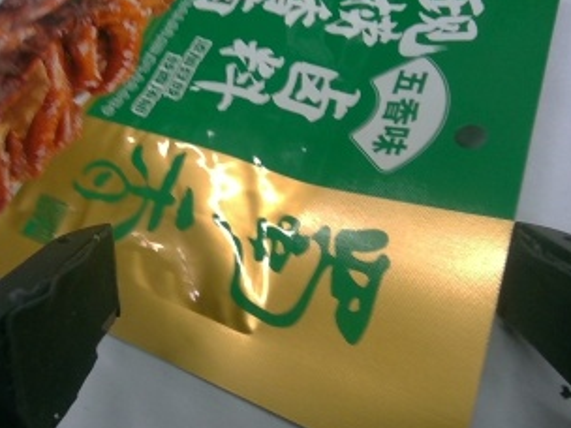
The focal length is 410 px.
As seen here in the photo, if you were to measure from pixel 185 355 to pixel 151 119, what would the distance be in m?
0.07

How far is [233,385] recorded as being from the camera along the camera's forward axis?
9.7 centimetres

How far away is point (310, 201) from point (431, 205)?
0.03 metres

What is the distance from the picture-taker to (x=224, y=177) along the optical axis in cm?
11.8

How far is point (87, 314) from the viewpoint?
0.247 ft

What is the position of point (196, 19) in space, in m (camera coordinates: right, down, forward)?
(-0.033, -0.072, 0.149)

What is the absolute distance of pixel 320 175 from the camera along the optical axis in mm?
115

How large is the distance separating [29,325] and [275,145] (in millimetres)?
80

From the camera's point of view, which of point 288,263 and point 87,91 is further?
point 87,91

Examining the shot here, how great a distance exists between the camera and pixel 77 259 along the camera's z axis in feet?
0.24

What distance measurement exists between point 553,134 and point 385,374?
0.08 meters

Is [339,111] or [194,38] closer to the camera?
[339,111]

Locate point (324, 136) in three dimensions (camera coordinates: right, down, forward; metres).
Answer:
(0.011, -0.023, 0.120)

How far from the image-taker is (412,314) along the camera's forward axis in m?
0.09

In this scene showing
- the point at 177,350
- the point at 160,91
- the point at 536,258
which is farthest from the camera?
the point at 160,91

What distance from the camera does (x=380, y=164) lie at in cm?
11.2

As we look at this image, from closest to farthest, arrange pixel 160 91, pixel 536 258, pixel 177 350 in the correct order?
pixel 536 258, pixel 177 350, pixel 160 91

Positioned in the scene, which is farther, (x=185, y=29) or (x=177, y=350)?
(x=185, y=29)

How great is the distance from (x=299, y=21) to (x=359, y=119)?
48mm

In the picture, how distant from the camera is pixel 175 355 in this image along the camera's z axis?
0.336 ft

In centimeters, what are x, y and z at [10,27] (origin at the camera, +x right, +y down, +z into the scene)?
(-12.1, -8.2, 17.4)

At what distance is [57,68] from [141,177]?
67mm

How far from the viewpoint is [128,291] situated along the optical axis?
11.0cm
